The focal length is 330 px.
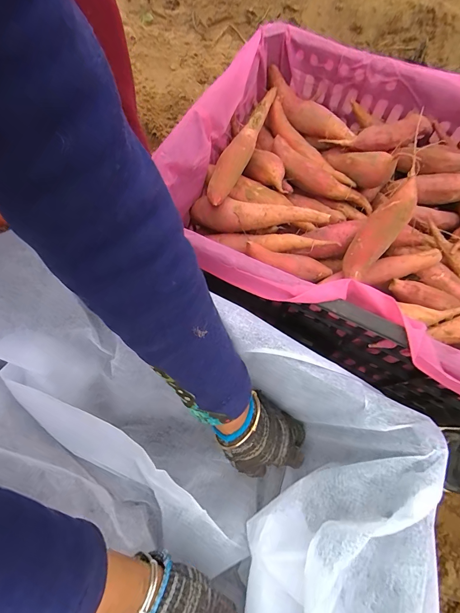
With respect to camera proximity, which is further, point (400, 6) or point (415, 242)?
point (400, 6)

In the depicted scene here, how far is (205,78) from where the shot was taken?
0.772 metres

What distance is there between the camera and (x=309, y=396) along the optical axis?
0.373m

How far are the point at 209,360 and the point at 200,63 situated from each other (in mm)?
789

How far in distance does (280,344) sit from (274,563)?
0.216 meters

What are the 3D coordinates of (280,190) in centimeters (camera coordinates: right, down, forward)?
(6.5, -15.1, 42.3)

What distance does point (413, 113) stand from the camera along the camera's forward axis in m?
0.423

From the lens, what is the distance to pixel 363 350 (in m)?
0.418

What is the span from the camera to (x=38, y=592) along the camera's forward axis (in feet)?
0.730

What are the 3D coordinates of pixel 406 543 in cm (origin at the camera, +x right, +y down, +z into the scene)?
(14.8, 19.9, 27.9)

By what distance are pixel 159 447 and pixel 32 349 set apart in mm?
213

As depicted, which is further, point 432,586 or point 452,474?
point 452,474

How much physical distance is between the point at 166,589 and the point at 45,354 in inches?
9.67

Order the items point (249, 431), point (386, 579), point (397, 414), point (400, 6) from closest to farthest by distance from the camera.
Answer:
1. point (386, 579)
2. point (397, 414)
3. point (249, 431)
4. point (400, 6)

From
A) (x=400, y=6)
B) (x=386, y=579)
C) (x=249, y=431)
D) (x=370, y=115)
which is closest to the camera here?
(x=386, y=579)

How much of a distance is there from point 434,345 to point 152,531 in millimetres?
375

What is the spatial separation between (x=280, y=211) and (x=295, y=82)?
249 mm

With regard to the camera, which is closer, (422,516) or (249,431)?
(422,516)

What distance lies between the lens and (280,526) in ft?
1.175

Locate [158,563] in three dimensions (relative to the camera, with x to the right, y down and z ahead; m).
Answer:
(-0.067, 0.241, 0.310)

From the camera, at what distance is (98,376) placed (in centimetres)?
41.0

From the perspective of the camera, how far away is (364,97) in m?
0.461

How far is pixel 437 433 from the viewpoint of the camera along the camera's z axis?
31.7 centimetres
